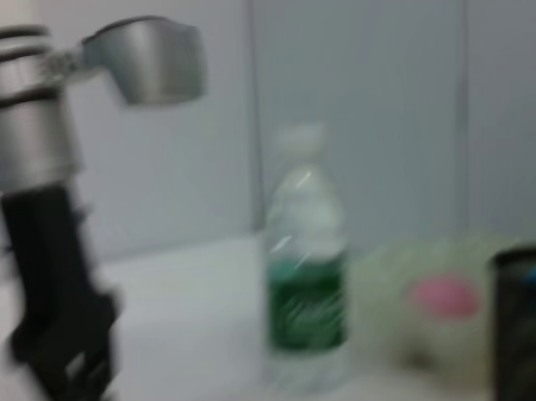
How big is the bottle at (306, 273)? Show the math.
Actual size ≈ 18.3 cm
Edges: (304, 126), (308, 393)
Size in the image = √((308 − 304)² + (393 − 126)²) = 267 px
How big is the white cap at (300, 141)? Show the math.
Actual size ≈ 3.1 cm
Edges: (279, 143), (324, 139)
Size in the image = √((324 − 279)² + (143 − 139)²) = 45 px
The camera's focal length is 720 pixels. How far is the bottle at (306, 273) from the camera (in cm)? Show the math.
Depth = focal length × actual size / size in the image = 720 × 18.3 / 267 = 49.3 cm
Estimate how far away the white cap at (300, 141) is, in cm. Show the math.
Depth = focal length × actual size / size in the image = 720 × 3.1 / 45 = 49.6 cm
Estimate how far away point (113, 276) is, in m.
0.854
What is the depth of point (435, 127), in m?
0.731
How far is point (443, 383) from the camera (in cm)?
50.5
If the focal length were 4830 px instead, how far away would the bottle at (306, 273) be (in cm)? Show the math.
Depth = focal length × actual size / size in the image = 4830 × 18.3 / 267 = 331.0 cm
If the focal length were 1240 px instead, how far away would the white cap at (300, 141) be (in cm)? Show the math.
Depth = focal length × actual size / size in the image = 1240 × 3.1 / 45 = 85.4 cm
